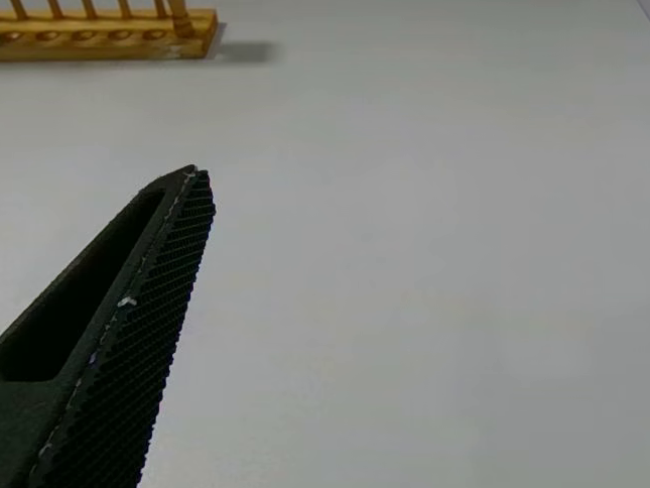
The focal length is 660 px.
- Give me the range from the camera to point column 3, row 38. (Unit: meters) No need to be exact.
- Looks like 0.57 meters.
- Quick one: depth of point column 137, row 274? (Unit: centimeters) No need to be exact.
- Roughly 9 centimeters from the viewpoint.
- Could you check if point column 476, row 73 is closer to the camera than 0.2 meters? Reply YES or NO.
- NO.
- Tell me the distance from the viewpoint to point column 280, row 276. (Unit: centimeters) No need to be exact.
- It's 37 centimeters away.
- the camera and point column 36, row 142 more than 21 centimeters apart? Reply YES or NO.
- YES.
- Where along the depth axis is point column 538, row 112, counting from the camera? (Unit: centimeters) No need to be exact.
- It's 51 centimeters away.
